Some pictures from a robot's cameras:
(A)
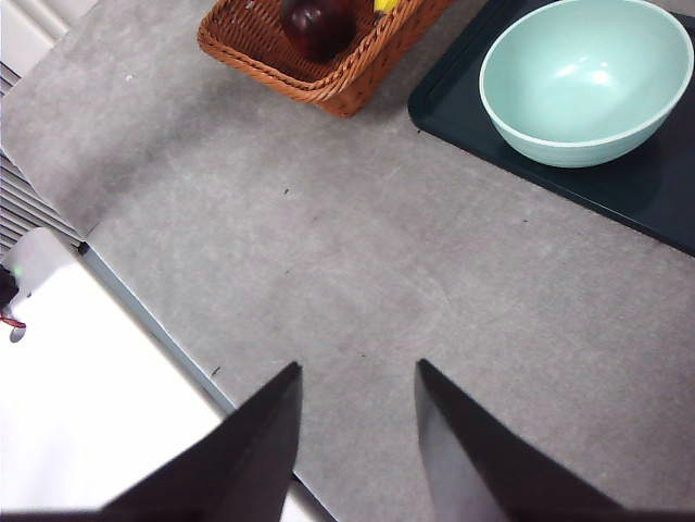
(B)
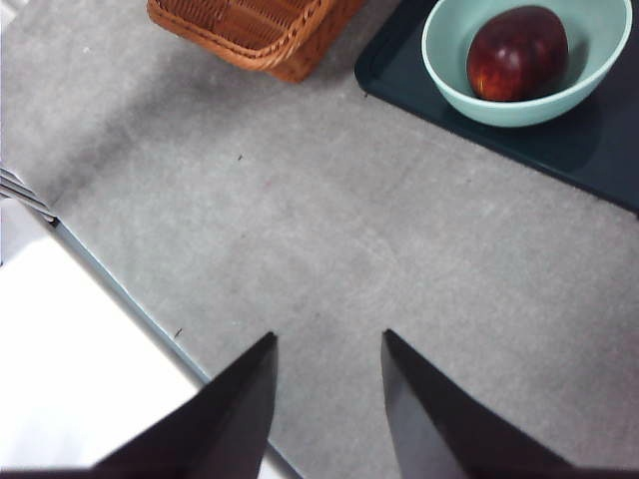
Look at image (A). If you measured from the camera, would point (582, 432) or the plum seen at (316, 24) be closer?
Going with point (582, 432).
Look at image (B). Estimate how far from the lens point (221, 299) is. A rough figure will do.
About 354 millimeters.
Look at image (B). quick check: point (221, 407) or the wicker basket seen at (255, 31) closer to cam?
The closer one is point (221, 407).
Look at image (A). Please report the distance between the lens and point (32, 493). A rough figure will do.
379 millimeters, roughly.
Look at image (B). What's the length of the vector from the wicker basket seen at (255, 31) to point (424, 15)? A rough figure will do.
Roughly 161 millimeters.
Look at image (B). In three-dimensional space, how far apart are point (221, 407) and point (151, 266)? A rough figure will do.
approx 334 millimeters
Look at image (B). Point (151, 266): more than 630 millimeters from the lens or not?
no
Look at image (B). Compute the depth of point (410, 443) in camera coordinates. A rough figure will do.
Around 93 millimeters.
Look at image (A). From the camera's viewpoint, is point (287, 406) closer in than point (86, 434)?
yes
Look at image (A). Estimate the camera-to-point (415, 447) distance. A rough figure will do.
299 millimeters from the camera.
